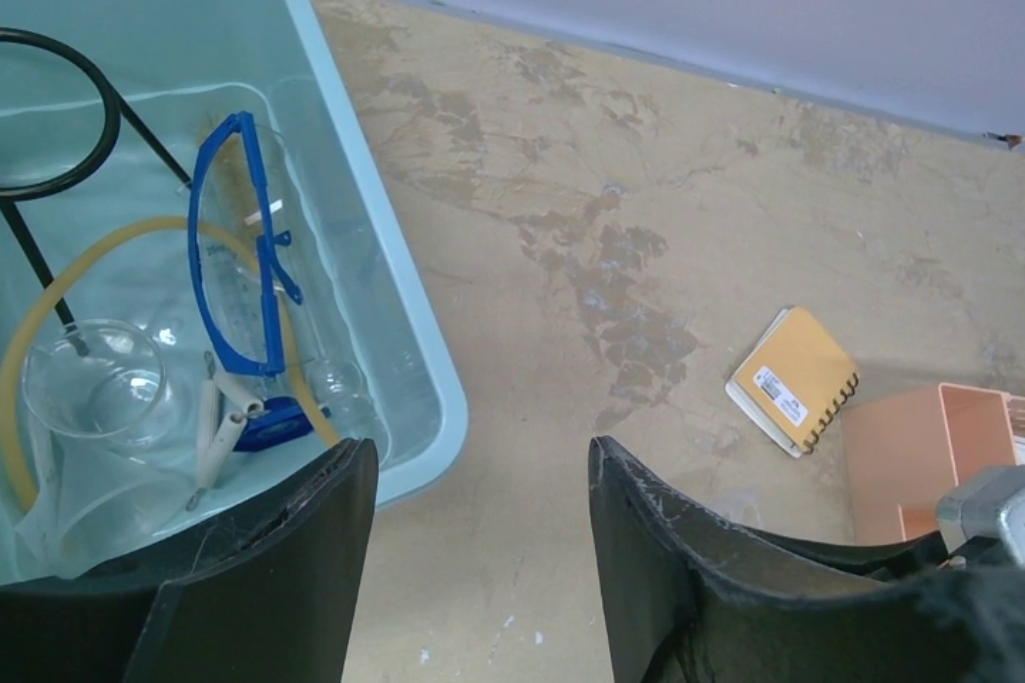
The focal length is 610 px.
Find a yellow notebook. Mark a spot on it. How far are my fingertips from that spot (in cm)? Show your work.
Where the fingertips would meet: pixel (480, 451), depth ≈ 14.8 cm
Yellow notebook: pixel (795, 380), depth ≈ 48.3 cm
Forward = object depth − fingertip depth = 48.3 − 14.8 = 33.5 cm
Right of the fingertips ≈ 23.1 cm
Down from the fingertips ≈ 0.1 cm
Total distance = √(forward² + right² + down²) = √(33.5² + 23.1² + 0.1²) = 40.7 cm
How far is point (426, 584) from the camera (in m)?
0.366
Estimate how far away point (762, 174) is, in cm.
55.6
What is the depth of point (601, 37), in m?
0.547
